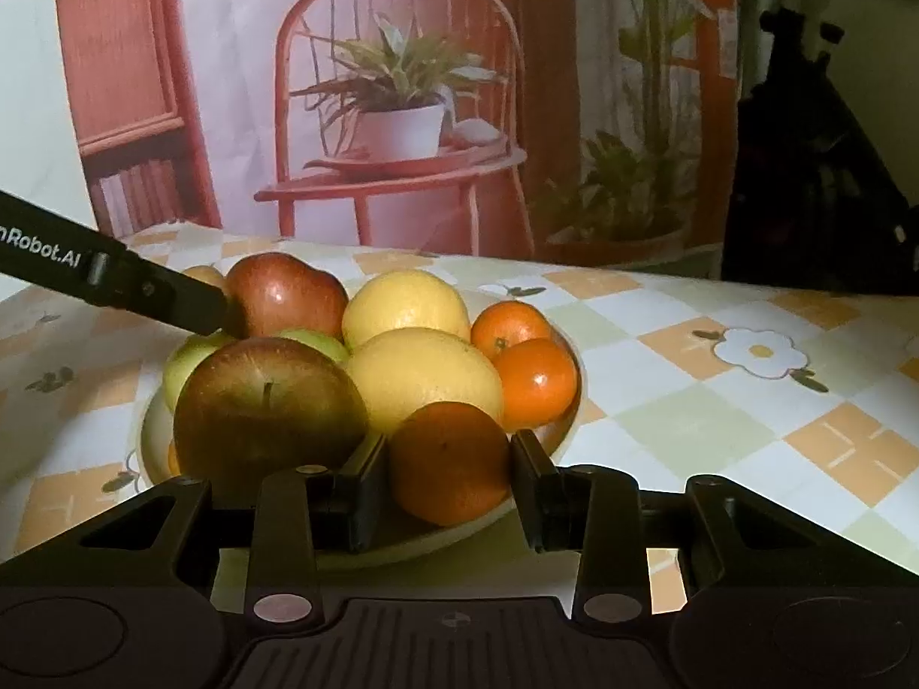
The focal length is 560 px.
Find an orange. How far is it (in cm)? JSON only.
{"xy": [447, 457], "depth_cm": 13.6}
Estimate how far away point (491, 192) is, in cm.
97.6
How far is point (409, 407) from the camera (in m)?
0.18
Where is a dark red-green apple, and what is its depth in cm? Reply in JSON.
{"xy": [276, 291], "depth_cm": 25.9}
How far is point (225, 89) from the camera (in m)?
0.77
